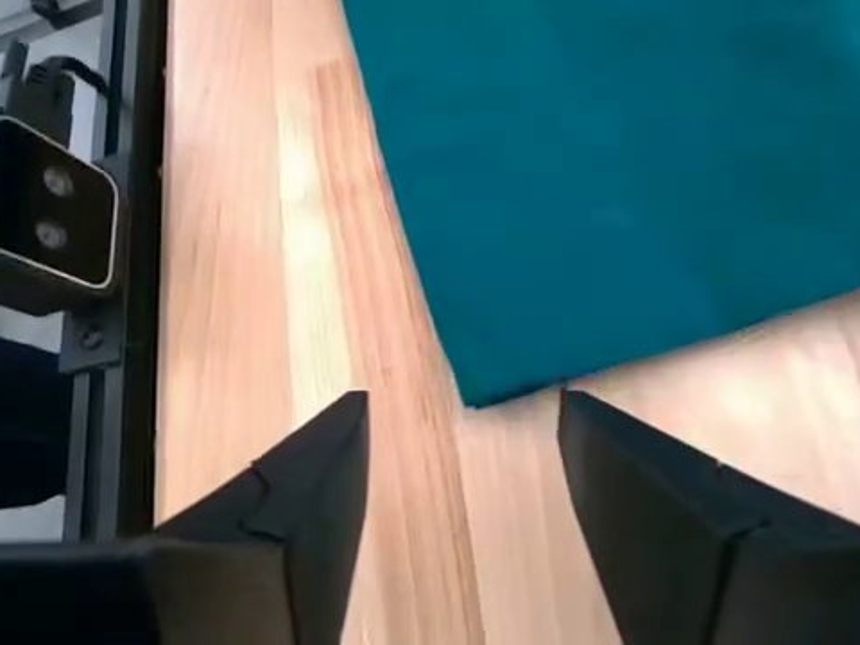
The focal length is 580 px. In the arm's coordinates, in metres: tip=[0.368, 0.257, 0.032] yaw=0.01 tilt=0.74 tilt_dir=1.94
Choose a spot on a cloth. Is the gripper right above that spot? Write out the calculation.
Cloth: at (679, 163)
Going straight down, the gripper lands at: (515, 449)
Error right in the picture ≈ 0.049 m
Error up in the picture ≈ 0.075 m
Picture right, in the arm's axes = (cos(yaw), sin(yaw)) = (cos(0.01), sin(0.01)) = (1.000, 0.010)
Picture up, in the arm's axes = (-sin(yaw), cos(yaw)) = (-0.010, 1.000)
Move = error right * picture right + error up * picture up = 0.049 * (1.000, 0.010) + 0.075 * (-0.010, 1.000) = (0.048, 0.075) m
Goal = tip + move = (0.368, 0.257) + (0.048, 0.075) = (0.416, 0.332) m
Length of the move = sqrt(0.048^2 + 0.075^2) = 0.089 m
Lined up (within 0.02 m)? 0.089 >= 0.02, so no
